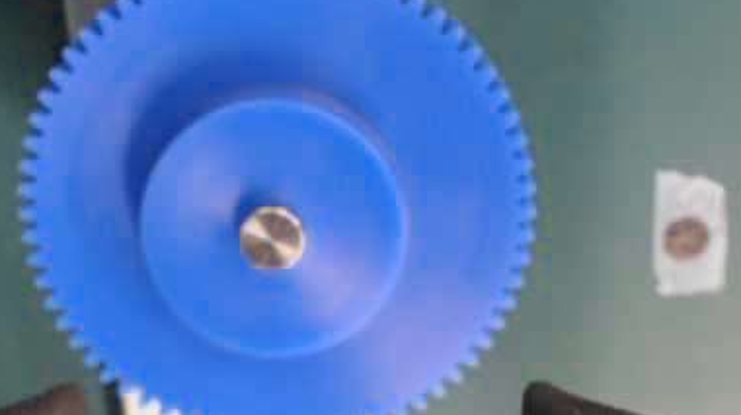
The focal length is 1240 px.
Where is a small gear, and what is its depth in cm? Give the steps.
Position in the image: (277, 215)
Opposite edges: (23, 172), (534, 218)
Size in the image = sqrt((534 - 23)^2 + (218 - 172)^2) = 513 px
Actual size ≈ 10.1 cm
Distance = focal length * actual size / size in the image = 1240 * 10.1 / 513 = 24.4 cm
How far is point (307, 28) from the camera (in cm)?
23.2
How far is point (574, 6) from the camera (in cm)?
29.6
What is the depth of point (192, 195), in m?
0.234
